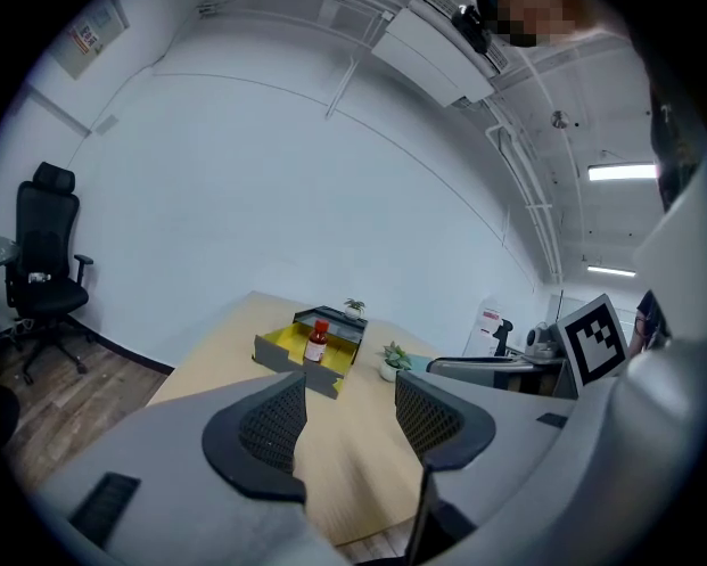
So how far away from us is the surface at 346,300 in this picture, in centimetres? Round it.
~118 cm.
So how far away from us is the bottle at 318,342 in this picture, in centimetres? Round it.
~37 cm.
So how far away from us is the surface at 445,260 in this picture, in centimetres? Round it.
~152 cm.
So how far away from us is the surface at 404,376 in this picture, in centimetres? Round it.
~10 cm.
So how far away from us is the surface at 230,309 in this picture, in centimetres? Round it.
~90 cm.
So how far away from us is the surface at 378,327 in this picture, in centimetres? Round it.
~102 cm.
